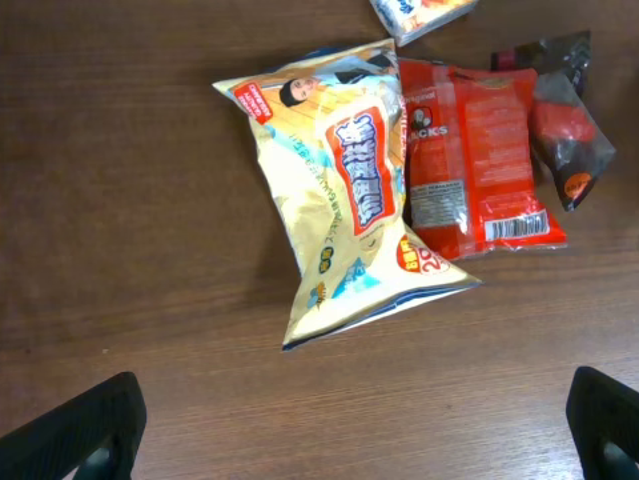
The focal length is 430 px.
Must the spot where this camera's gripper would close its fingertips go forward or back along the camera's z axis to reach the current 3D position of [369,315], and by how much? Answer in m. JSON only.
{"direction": "forward", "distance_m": 0.179}

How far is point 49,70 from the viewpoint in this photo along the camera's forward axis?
34.0 cm

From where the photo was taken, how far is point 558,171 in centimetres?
31.9

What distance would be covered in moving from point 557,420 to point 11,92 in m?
0.48

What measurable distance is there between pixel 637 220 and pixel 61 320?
0.45 m

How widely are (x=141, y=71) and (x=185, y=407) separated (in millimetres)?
252

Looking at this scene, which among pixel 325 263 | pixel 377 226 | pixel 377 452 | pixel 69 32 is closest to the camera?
pixel 377 226

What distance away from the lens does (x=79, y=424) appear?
0.08 metres

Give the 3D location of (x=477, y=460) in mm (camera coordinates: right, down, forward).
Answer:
(120, 168, 317)

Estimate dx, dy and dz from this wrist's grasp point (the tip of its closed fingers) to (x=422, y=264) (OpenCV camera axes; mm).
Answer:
(55, -19, 166)

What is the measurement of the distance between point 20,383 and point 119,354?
0.07m

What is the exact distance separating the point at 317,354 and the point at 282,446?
0.230 ft

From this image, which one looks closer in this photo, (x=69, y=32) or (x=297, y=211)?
(x=297, y=211)

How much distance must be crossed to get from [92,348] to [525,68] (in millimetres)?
389

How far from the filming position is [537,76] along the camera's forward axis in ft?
1.02

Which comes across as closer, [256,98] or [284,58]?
[256,98]

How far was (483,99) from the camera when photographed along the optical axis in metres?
0.30

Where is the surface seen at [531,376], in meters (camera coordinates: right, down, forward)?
(0.167, 0.107, 0.324)

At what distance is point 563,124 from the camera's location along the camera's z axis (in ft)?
1.03

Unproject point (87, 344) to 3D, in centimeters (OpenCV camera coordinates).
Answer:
(-16.4, 7.4, 32.1)

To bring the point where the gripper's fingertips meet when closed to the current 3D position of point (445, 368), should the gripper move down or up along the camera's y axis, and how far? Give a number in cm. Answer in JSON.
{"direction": "down", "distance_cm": 6.5}

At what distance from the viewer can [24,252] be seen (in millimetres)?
327

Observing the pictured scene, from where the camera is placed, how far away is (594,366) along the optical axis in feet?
1.07

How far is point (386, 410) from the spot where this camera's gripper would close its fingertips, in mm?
247

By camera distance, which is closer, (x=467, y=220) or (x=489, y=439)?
(x=467, y=220)

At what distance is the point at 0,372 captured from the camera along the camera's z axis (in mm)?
319

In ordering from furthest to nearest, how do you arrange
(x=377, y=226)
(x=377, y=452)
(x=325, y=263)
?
(x=377, y=452) → (x=325, y=263) → (x=377, y=226)
